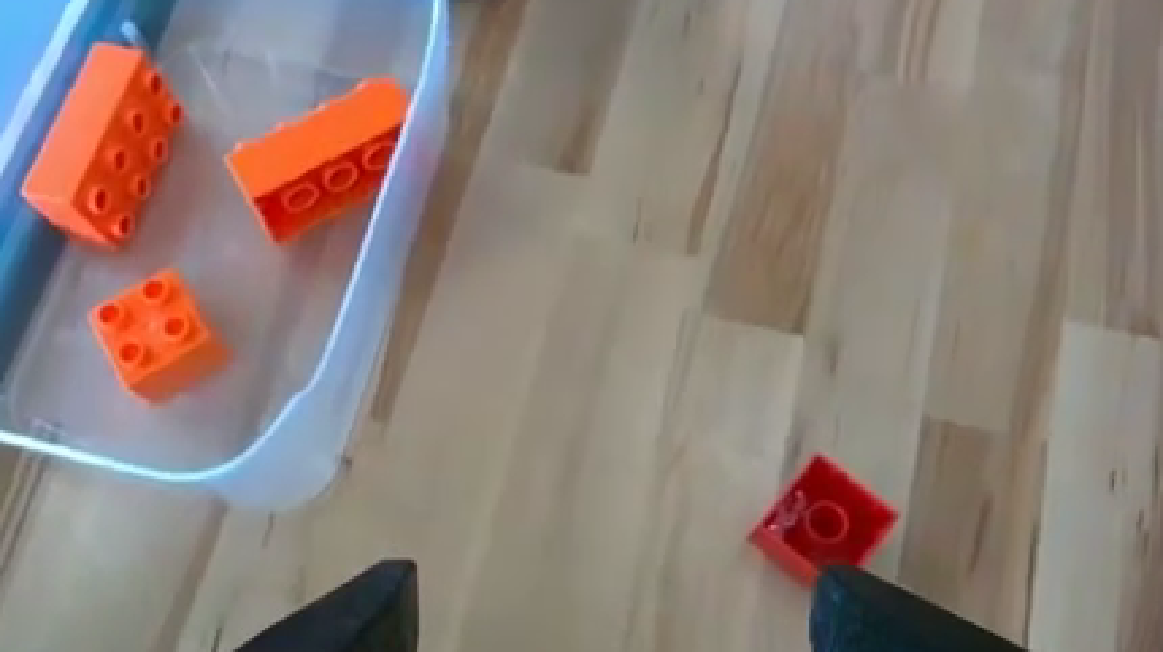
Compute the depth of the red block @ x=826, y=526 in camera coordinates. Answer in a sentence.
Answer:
The red block @ x=826, y=526 lies at roughly 276 mm from the camera.
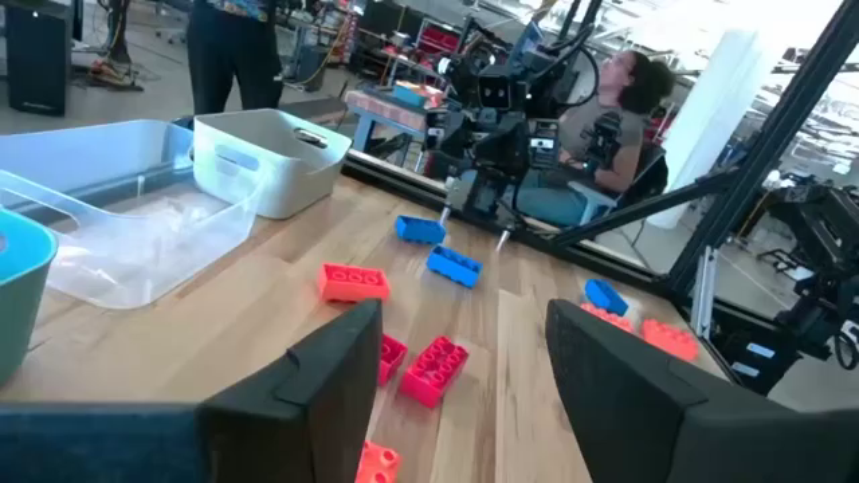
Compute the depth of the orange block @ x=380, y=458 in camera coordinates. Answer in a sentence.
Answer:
The orange block @ x=380, y=458 lies at roughly 249 mm from the camera.
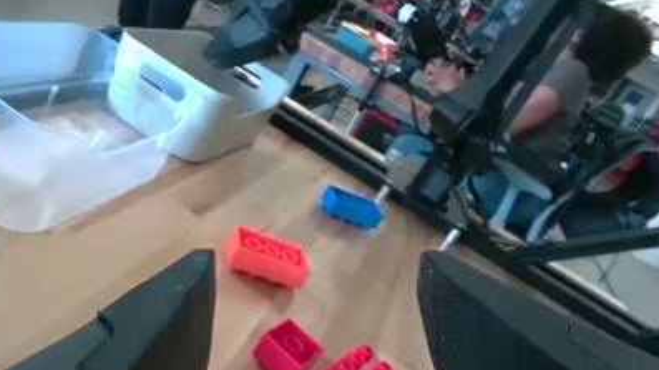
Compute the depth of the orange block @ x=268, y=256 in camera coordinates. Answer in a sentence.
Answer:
The orange block @ x=268, y=256 lies at roughly 414 mm from the camera.
